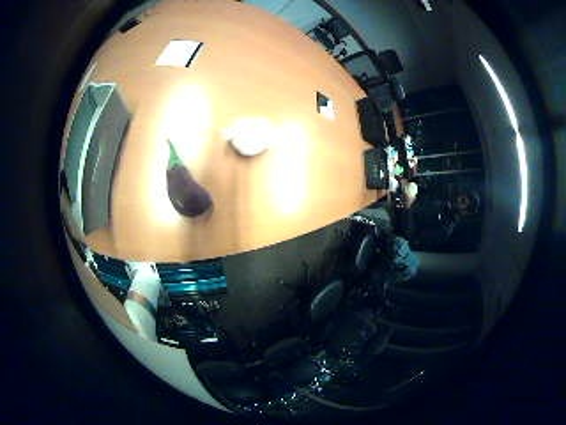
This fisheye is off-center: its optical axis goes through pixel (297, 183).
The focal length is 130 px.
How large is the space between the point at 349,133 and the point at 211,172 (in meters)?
0.894

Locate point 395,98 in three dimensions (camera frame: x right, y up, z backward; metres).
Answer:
(1.528, 1.300, -1.552)

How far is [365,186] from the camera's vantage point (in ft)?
3.336

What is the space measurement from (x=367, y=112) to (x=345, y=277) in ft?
7.956

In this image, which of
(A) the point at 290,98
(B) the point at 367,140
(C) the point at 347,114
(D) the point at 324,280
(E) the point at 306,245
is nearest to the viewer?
(A) the point at 290,98

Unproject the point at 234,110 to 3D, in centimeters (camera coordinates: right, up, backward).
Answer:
(-22.0, 23.9, -39.0)

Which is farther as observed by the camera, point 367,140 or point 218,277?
point 367,140

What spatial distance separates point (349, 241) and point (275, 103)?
2.391 metres

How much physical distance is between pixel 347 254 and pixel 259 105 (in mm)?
2567

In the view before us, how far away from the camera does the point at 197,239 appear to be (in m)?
0.301

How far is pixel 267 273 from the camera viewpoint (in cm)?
117.8

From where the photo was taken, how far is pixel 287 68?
0.547 metres

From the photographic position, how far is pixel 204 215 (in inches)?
12.74

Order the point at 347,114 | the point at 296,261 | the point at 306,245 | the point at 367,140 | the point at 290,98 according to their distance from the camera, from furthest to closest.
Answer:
the point at 306,245 > the point at 296,261 > the point at 367,140 > the point at 347,114 > the point at 290,98

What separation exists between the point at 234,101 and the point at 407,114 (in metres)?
4.771

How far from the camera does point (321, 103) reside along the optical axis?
0.693 m

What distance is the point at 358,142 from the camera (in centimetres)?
98.4

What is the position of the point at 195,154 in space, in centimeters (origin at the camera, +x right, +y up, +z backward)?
(-29.7, 7.4, -31.4)

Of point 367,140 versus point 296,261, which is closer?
point 367,140

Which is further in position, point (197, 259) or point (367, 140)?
point (367, 140)

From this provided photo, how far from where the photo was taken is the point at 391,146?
4.093 feet

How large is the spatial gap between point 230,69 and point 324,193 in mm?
696

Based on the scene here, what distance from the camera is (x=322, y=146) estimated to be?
0.681m
